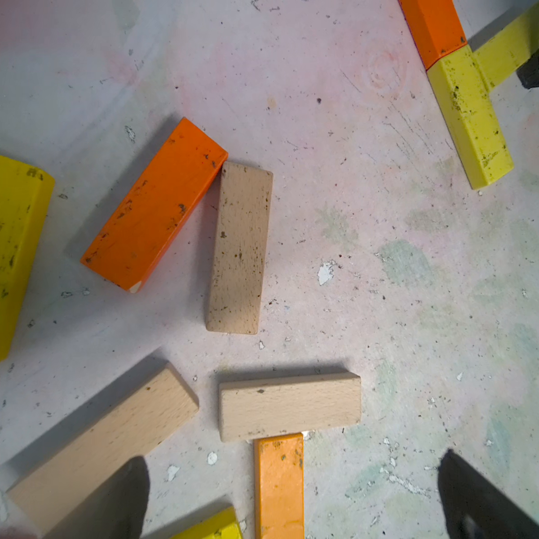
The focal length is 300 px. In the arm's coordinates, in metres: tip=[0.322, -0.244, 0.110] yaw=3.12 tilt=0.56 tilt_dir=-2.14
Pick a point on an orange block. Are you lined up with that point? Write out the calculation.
Orange block: pixel (124, 253)
Where the gripper would land: (247, 379)
Gap right in the picture: about -0.063 m
Gap up in the picture: about 0.067 m
Picture right, in the arm's axes = (cos(yaw), sin(yaw)) = (cos(3.12), sin(3.12)) = (-1.000, 0.022)
Picture up, in the arm's axes = (-sin(yaw), cos(yaw)) = (-0.022, -1.000)
Move = gap right * picture right + gap up * picture up = -0.063 * (-1.000, 0.022) + 0.067 * (-0.022, -1.000) = (0.062, -0.068) m
Goal = tip + move = (0.322, -0.244) + (0.062, -0.068) = (0.384, -0.312) m
Distance to move = sqrt(0.062^2 + (-0.068)^2) = 0.092 m
Lined up (within 0.02 m)? 0.092 >= 0.02, so no
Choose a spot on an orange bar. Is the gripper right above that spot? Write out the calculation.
Orange bar: pixel (448, 36)
Where the gripper would land: (247, 379)
Gap right in the picture: about 0.134 m
Gap up in the picture: about 0.209 m
Picture right, in the arm's axes = (cos(yaw), sin(yaw)) = (cos(3.12), sin(3.12)) = (-1.000, 0.022)
Picture up, in the arm's axes = (-sin(yaw), cos(yaw)) = (-0.022, -1.000)
Move = gap right * picture right + gap up * picture up = 0.134 * (-1.000, 0.022) + 0.209 * (-0.022, -1.000) = (-0.139, -0.206) m
Goal = tip + move = (0.322, -0.244) + (-0.139, -0.206) = (0.183, -0.450) m
Distance to move = sqrt((-0.139)^2 + (-0.206)^2) = 0.249 m
Lined up (within 0.02 m)? 0.249 >= 0.02, so no
